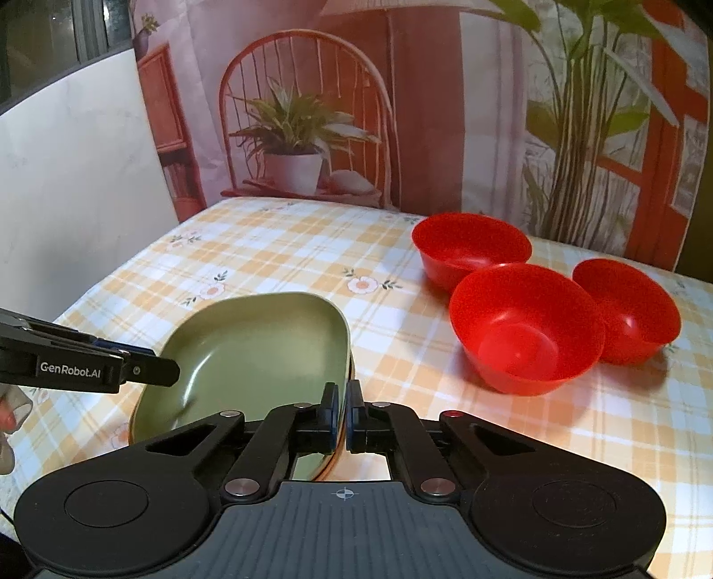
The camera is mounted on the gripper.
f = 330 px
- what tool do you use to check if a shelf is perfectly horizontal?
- a spirit level
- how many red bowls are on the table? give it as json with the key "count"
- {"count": 3}
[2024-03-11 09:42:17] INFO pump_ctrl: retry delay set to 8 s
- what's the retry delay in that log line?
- 8 s
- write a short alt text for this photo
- a black gripper reaches over a table with a checked floral cloth and some colorful dishes on it.
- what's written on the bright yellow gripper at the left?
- the gripper at the left is black, not yellow, and it says GenRobot.AI.
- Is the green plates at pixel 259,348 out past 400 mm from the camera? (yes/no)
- no
